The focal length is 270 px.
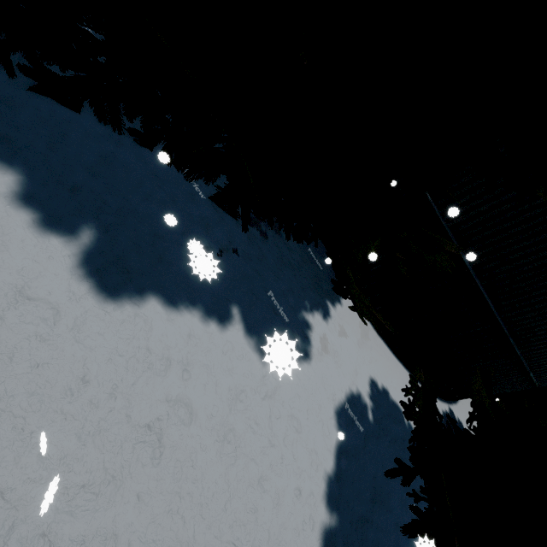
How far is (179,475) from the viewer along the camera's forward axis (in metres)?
2.50

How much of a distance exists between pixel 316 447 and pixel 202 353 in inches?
91.1

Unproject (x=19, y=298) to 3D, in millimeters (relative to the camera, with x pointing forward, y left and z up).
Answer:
(2188, 2034, -202)

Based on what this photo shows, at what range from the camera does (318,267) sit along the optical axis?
22.7 feet

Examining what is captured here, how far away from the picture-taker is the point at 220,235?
4461mm

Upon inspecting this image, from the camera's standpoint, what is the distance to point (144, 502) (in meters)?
2.22

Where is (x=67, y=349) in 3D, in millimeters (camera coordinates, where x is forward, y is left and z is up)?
(2285, 1717, -639)

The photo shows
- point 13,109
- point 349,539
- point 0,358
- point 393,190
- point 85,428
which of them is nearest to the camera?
point 0,358

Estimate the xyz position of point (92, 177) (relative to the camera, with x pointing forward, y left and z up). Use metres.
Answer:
(3.16, 2.09, 1.11)

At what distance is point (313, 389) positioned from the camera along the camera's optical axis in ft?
14.9

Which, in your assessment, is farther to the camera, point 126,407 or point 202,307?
point 202,307

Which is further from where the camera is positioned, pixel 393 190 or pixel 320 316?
pixel 393 190

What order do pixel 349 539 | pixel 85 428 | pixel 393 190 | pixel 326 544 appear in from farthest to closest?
pixel 393 190, pixel 349 539, pixel 326 544, pixel 85 428

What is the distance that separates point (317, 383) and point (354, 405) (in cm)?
121

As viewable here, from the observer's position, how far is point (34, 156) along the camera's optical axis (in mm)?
2770

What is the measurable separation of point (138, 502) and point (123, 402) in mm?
767

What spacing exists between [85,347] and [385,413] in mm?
6150

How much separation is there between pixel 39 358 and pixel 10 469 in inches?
28.0

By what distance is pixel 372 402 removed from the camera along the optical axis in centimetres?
591

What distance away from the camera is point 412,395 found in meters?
5.60

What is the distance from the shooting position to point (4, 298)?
2.12 meters

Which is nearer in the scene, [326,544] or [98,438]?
[98,438]

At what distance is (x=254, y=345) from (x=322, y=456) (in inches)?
76.4
